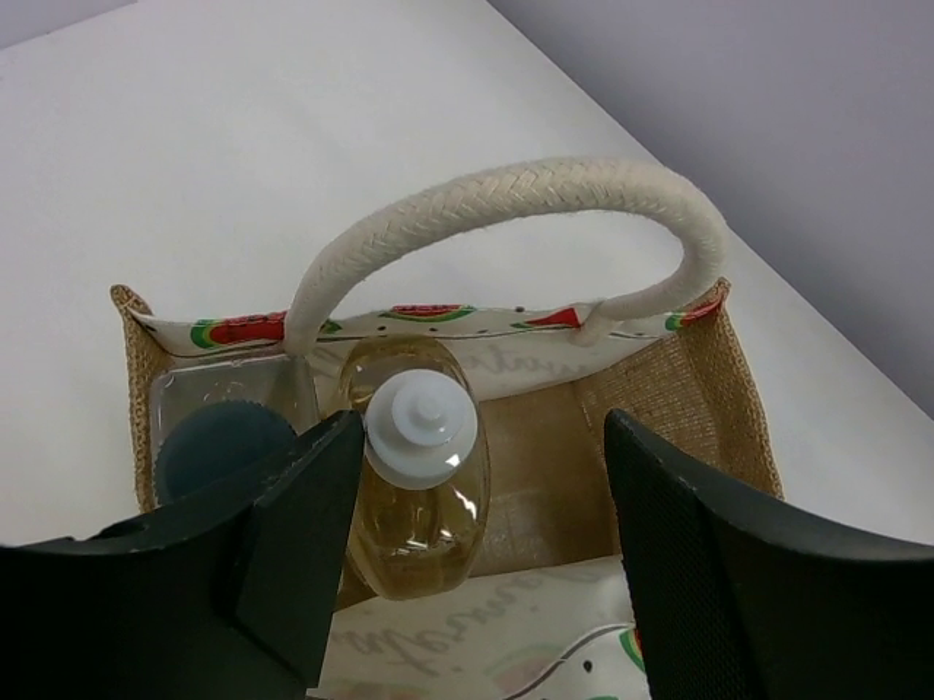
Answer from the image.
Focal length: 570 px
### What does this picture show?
Two dark gripper fingers reach over an open bag with a watermelon pattern, which holds a white-capped bottle of yellowish liquid and a clear container with something dark in it, on a white surface.

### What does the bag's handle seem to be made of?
It seems to be made of thick, braided off-white rope or cord.

### how far r the fingers from the white-capped amber bottle at 423,525
Answer in a sentence.
It measures 4.2 centimeters.

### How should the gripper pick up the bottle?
Grip its sides gently and lift straight up.

